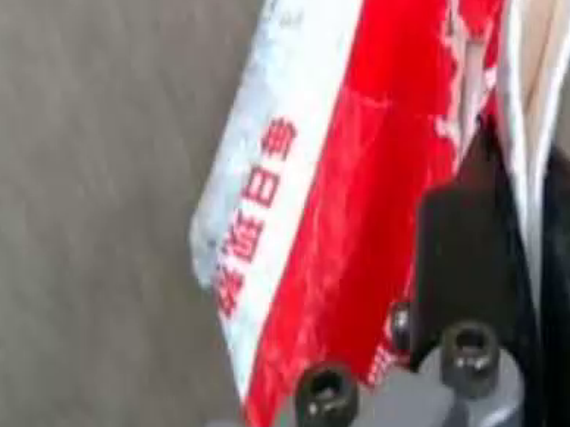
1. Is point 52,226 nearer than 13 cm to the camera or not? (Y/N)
N
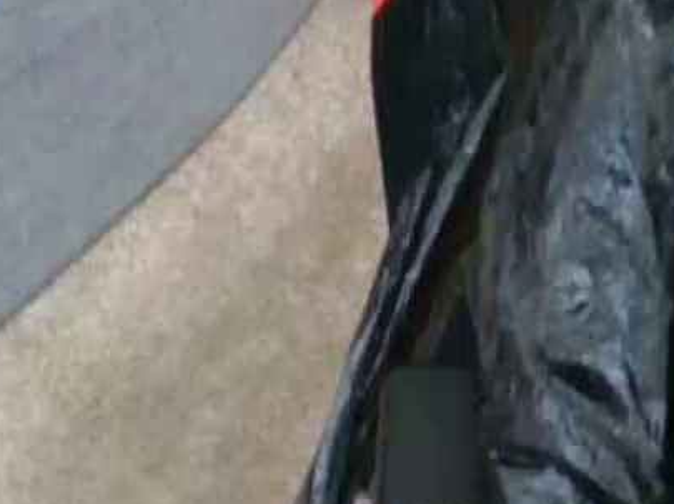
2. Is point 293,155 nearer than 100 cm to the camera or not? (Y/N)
Y
